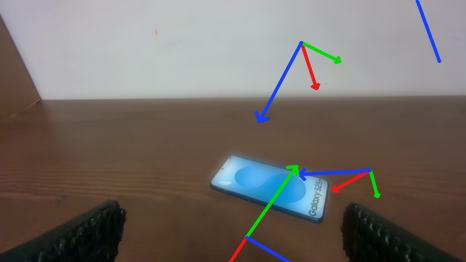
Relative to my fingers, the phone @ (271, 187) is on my right.
